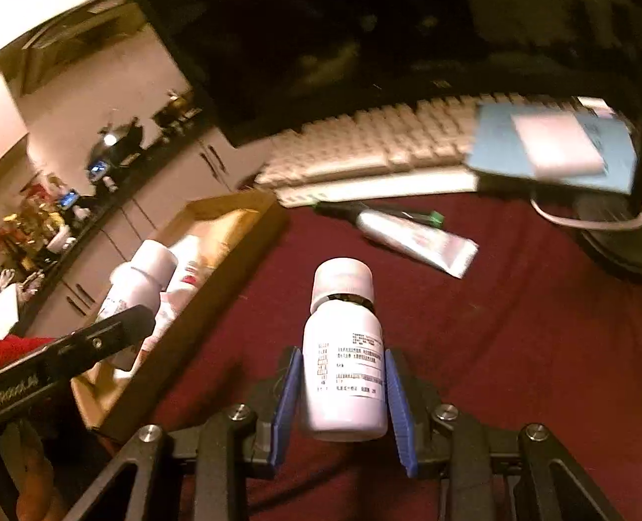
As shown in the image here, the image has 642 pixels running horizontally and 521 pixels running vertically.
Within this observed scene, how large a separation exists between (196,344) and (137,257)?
116 millimetres

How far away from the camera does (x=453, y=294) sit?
0.631 feet

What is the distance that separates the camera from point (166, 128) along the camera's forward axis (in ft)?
4.287

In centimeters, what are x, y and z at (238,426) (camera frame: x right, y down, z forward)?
(-2.3, 4.4, 7.1)

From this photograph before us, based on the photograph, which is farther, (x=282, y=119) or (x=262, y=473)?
(x=282, y=119)

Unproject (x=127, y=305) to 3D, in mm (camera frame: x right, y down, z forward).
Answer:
(-112, 24, 151)

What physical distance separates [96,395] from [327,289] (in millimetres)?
311

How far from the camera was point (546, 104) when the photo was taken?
0.817 ft

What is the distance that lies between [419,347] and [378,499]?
0.308 feet

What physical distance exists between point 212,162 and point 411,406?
132.6 cm

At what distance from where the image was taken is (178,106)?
4.001 ft

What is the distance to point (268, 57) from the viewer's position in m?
0.353

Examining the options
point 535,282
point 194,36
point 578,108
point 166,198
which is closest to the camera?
point 535,282

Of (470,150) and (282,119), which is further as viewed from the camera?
(282,119)

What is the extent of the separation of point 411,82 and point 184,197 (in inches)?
40.46

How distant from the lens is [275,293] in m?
0.267

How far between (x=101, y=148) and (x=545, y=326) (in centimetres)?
142.5

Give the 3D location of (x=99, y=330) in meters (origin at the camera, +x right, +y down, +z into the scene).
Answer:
(-0.115, 0.034, 0.125)

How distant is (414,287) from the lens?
0.689ft

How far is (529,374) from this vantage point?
0.428 ft

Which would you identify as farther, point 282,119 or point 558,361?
point 282,119

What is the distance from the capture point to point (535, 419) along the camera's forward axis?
11.2 cm

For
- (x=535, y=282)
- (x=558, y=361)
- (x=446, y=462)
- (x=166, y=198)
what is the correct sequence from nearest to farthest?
(x=446, y=462) → (x=558, y=361) → (x=535, y=282) → (x=166, y=198)
